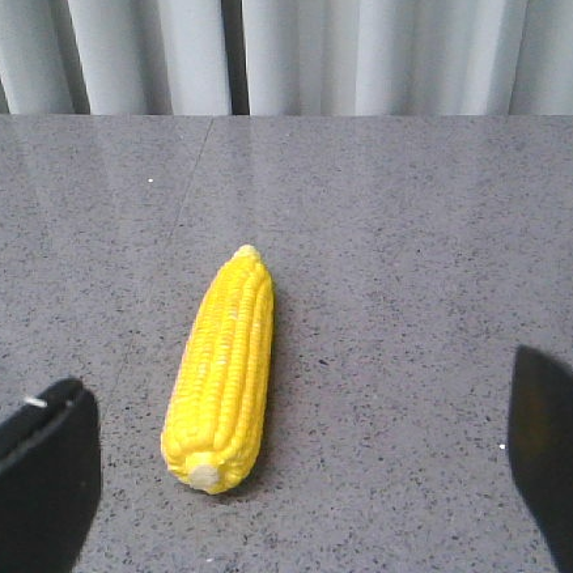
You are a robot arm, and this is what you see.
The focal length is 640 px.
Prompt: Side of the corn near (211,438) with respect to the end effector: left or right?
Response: left

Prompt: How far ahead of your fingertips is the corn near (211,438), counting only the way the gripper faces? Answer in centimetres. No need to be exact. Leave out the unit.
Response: 15

